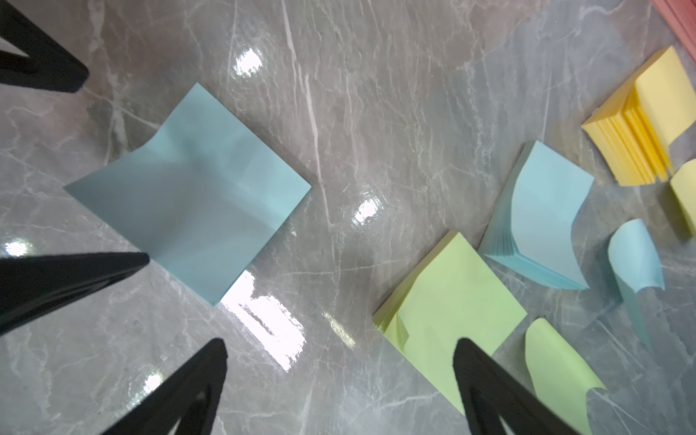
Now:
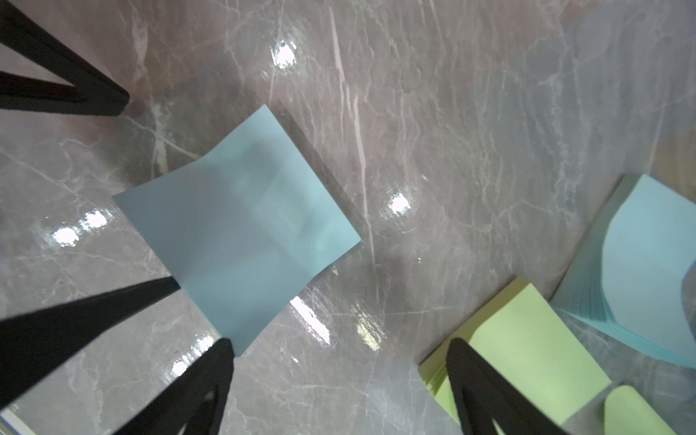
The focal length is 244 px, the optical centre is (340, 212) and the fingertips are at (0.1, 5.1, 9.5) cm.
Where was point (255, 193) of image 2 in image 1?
[210, 163]
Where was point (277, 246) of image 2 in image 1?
[237, 207]
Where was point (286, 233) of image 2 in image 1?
[244, 199]
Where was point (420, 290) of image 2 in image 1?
[370, 247]
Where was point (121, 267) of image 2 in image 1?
[74, 237]
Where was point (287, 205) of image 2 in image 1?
[242, 173]
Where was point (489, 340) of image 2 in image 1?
[429, 287]
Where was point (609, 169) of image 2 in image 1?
[514, 139]
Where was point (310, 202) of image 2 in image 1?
[264, 168]
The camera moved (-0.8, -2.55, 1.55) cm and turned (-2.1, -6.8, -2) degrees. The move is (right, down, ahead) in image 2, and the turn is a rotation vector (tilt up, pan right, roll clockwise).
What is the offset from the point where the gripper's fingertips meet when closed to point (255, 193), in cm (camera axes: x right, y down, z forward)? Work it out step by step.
In image 1: (210, 163)
Lens distortion: small
With the camera's turn undone = (210, 163) rotated by (2.1, 6.8, 2) degrees = (246, 153)
Parallax in y = 153 - 193 = -40 px
Pixels from centre = 153 - 212 = -59 px
Depth = (focal length · move down - pixels from centre · move ahead) / parallax = (244 · (-2.55) - (-59) · 1.55) / (-40) = (-622.2 - (-91.45)) / (-40) = -530.75 / (-40) = 13.3 cm
Right of the camera = (x - centre x) · depth / focal length = (255 - 340) · 13.3 / 244 = -4.6 cm
Down from the camera = (y - centre y) · depth / focal length = (193 - 212) · 13.3 / 244 = -1.0 cm
Offset = (right, down, depth) - fingertips = (-4.6, -1.0, 13.3) - (0.1, 5.1, 9.5) = (-4.7, -6.1, 3.8) cm
Between the fingers? no
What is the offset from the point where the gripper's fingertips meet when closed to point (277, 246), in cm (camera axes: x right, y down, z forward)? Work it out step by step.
In image 1: (237, 207)
Lens distortion: small
With the camera's turn undone = (237, 207) rotated by (2.1, 6.8, 2) degrees = (270, 195)
Parallax in y = 195 - 246 = -51 px
Pixels from centre = 195 - 212 = -17 px
Depth = (focal length · move down - pixels from centre · move ahead) / parallax = (244 · (-2.55) - (-17) · 1.55) / (-51) = (-622.2 - (-26.35)) / (-51) = -595.85 / (-51) = 11.7 cm
Right of the camera = (x - centre x) · depth / focal length = (277 - 340) · 11.7 / 244 = -3.0 cm
Down from the camera = (y - centre y) · depth / focal length = (246 - 212) · 11.7 / 244 = 1.6 cm
Offset = (right, down, depth) - fingertips = (-3.0, 1.6, 11.7) - (0.1, 5.1, 9.5) = (-3.1, -3.5, 2.2) cm
Between the fingers? no
